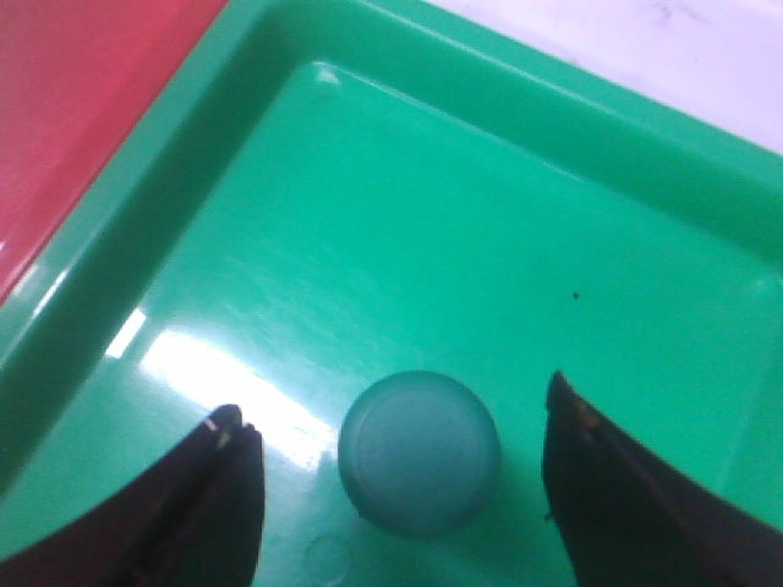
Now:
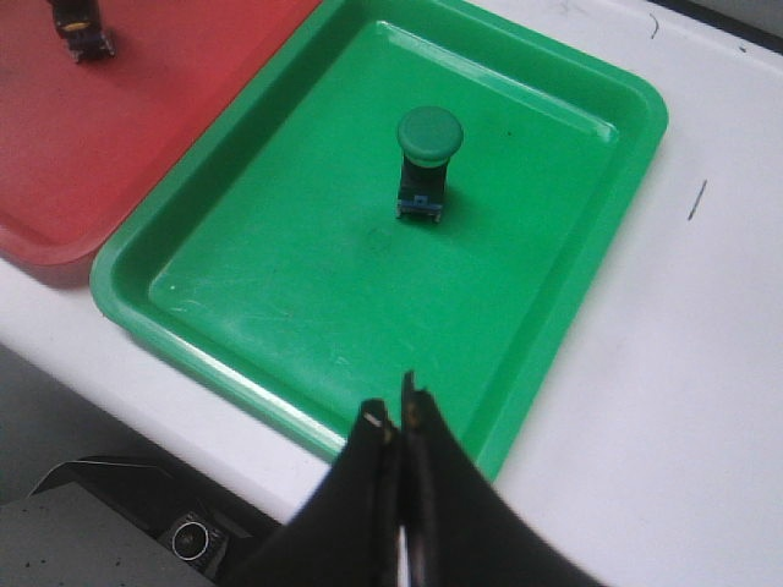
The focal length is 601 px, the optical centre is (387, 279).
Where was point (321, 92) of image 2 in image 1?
[219, 219]
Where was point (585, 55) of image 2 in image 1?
[731, 145]
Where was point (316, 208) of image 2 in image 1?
hidden
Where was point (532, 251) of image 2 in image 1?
hidden
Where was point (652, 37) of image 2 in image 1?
out of view
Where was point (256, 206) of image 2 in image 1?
[81, 492]
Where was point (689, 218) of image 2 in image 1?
out of view
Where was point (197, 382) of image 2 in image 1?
out of view
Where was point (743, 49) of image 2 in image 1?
out of view
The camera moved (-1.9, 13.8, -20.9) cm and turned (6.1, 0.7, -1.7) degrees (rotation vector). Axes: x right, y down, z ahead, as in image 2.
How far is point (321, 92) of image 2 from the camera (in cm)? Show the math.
In image 1: (219, 219)
Lens distortion: small
Corrected for the turn = (219, 219) rotated by (-6.1, -0.7, 1.7) degrees = (213, 278)
Shift in y = 278 - 92 = 186 px
Pixels from centre = 278 - 279 = -1 px
Depth = (focal length · move down - pixels from centre · move ahead) / shift = (601 · 13.8 - (-1) · (-20.9)) / 186 = (8293.8 - 20.9) / 186 = 8272.9 / 186 = 44.5 cm
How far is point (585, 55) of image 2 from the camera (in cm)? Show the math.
In image 1: (731, 145)
Lens distortion: small
Corrected for the turn = (731, 145) rotated by (-6.1, -0.7, 1.7) degrees = (718, 221)
Shift in y = 221 - 55 = 166 px
Pixels from centre = 221 - 279 = -58 px
Depth = (focal length · move down - pixels from centre · move ahead) / shift = (601 · 13.8 - (-58) · (-20.9)) / 166 = (8293.8 - 1212.2) / 166 = 7081.6 / 166 = 42.7 cm
